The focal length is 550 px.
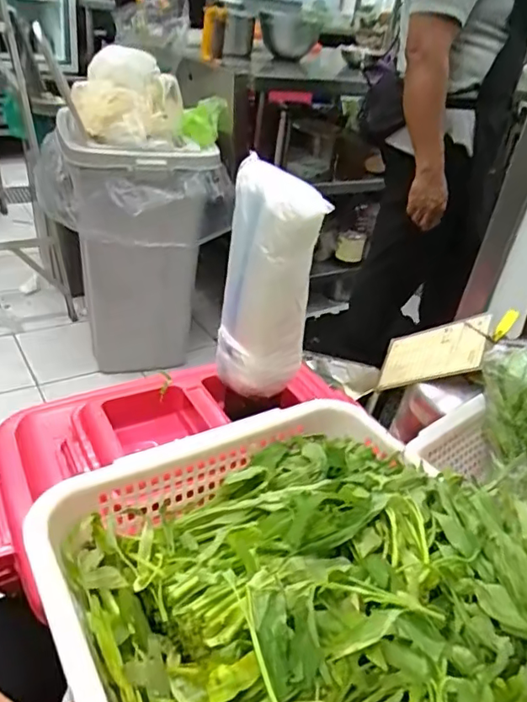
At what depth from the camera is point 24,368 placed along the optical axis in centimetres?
157.6

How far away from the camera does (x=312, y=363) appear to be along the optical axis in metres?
1.23

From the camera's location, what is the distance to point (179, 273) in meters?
1.54

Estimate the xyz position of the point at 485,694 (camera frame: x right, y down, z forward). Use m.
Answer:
(0.128, 0.197, 0.319)

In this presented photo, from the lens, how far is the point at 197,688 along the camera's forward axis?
1.204 feet

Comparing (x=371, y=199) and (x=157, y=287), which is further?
(x=371, y=199)

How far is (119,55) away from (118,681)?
4.546 feet

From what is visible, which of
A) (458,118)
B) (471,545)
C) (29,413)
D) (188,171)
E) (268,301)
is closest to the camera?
(471,545)

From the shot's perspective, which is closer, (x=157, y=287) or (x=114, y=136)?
(x=114, y=136)

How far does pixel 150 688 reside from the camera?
359 millimetres

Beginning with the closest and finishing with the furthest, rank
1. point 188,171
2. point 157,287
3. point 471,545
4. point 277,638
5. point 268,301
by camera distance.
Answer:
point 277,638, point 471,545, point 268,301, point 188,171, point 157,287

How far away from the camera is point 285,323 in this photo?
0.60 meters

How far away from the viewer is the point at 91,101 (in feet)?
4.47

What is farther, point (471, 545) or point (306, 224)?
point (306, 224)

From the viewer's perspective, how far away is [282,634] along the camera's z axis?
1.101 feet

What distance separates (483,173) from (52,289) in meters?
1.42

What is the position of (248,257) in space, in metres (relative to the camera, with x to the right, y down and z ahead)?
(-0.015, -0.096, 0.574)

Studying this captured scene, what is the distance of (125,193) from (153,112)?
258 mm

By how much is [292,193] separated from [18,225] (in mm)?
2376

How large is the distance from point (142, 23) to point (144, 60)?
135 millimetres

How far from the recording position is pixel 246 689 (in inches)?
12.95

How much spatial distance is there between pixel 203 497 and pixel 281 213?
11.06 inches

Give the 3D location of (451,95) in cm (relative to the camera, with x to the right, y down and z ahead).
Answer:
(40.8, -55.4, 120.4)
